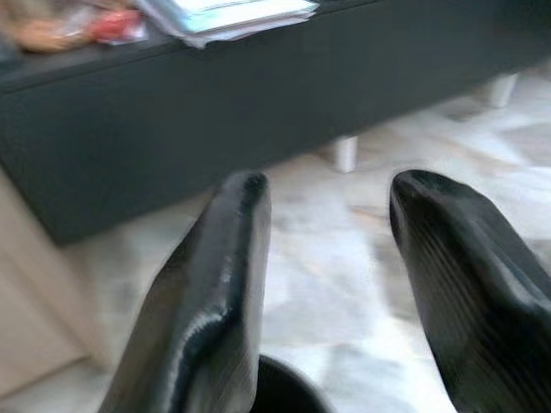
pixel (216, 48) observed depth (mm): 668
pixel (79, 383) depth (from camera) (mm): 820
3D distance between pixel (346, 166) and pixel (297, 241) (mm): 287
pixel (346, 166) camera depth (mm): 1145
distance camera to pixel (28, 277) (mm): 574
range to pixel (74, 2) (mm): 639
